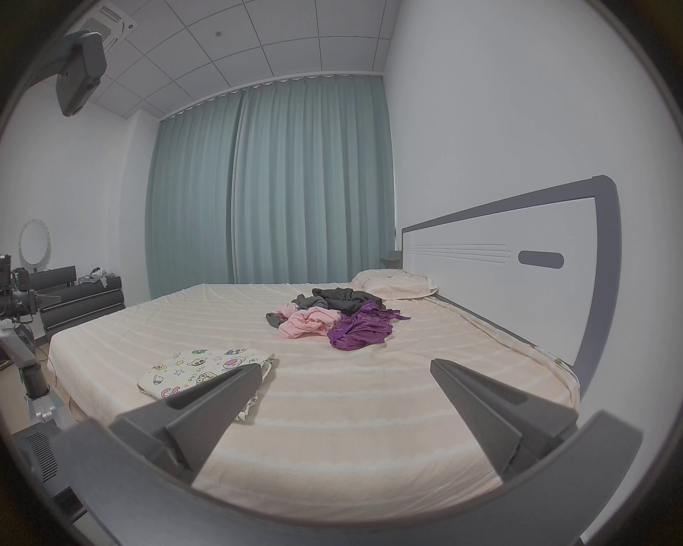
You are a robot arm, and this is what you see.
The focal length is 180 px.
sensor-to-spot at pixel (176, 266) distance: 1.85 m
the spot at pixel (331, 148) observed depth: 1.73 m
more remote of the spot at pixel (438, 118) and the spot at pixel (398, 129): the spot at pixel (398, 129)
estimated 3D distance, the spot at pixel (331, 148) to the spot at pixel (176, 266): 2.34 m
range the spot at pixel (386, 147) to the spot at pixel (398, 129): 0.28 m
